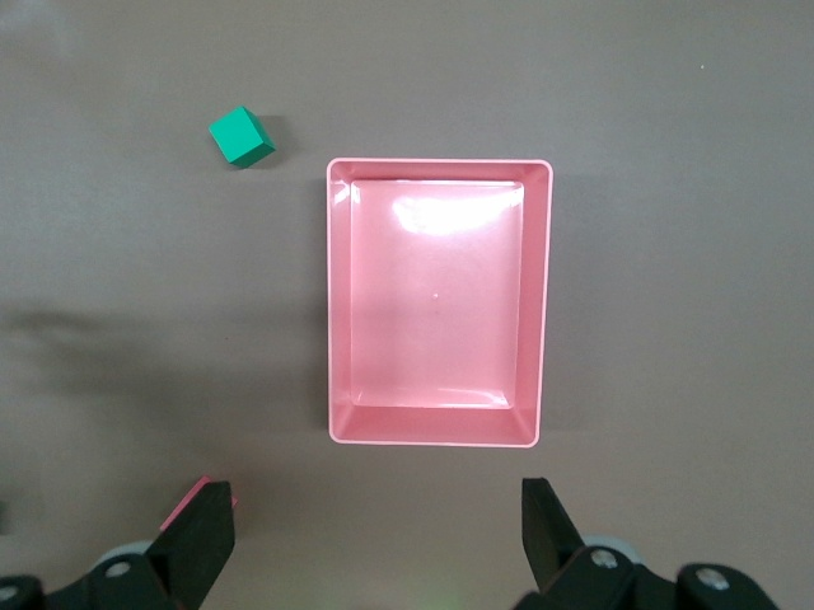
Planning a pinch grasp on the green cube: how wide is it?
1. 0.04 m 2. 0.01 m 3. 0.02 m 4. 0.05 m
4
Quick one: depth of the pink bin?
1. 0.36 m 2. 0.53 m
2
